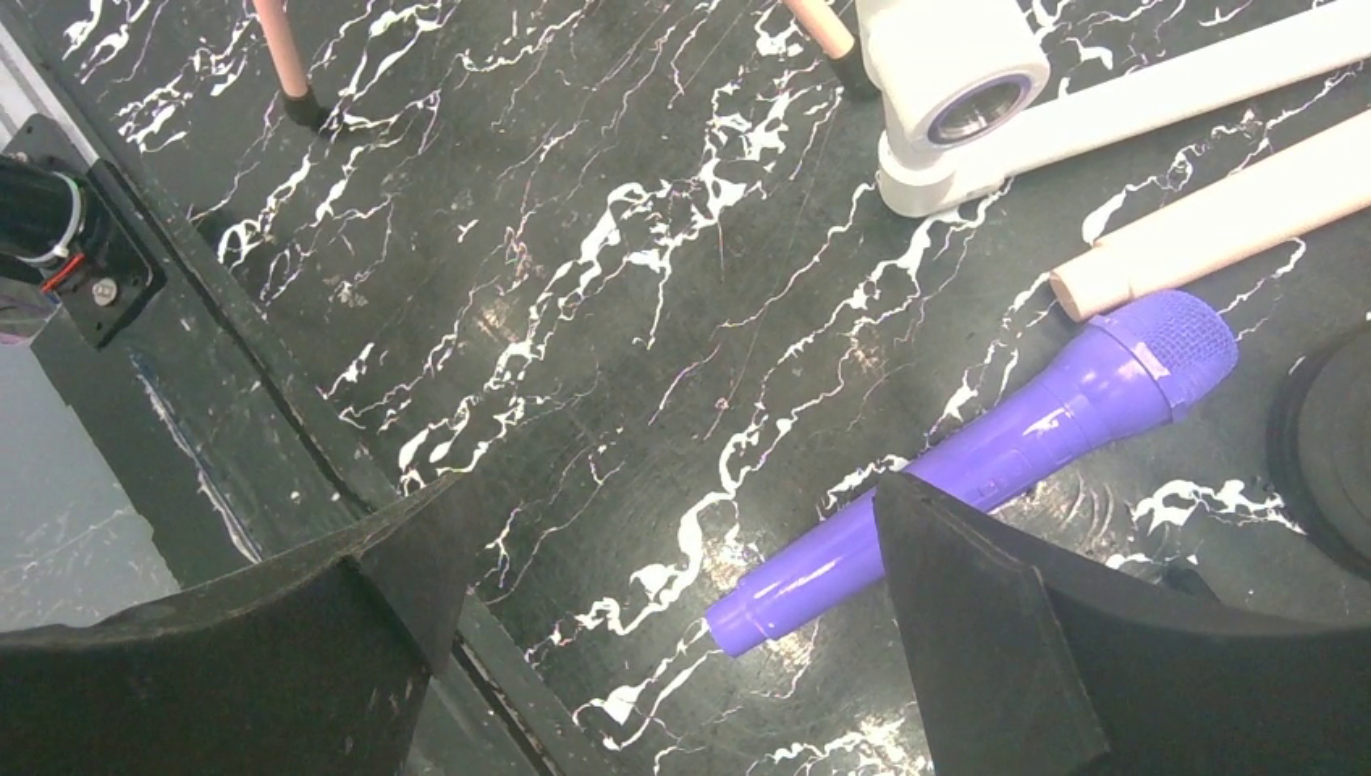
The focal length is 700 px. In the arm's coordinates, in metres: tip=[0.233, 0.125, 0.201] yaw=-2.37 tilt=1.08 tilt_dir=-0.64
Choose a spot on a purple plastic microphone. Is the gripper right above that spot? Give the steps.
Purple plastic microphone: pixel (1003, 445)
Spot straight below the gripper: (791, 506)
Offset right in the picture ≈ 0.089 m
Offset up in the picture ≈ 0.021 m
Picture right, in the arm's axes = (cos(yaw), sin(yaw)) = (cos(-2.37), sin(-2.37)) = (-0.717, -0.697)
Picture up, in the arm's axes = (-sin(yaw), cos(yaw)) = (0.697, -0.717)
Move = offset right × picture right + offset up × picture up = 0.089 × (-0.717, -0.697) + 0.021 × (0.697, -0.717) = (-0.049, -0.077) m
Goal = tip + move = (0.233, 0.125) + (-0.049, -0.077) = (0.184, 0.048) m
Length of the move = √((-0.049)² + (-0.077)²) = 0.091 m
Lined up (within 0.02 m)? 0.091 ≥ 0.02, so no
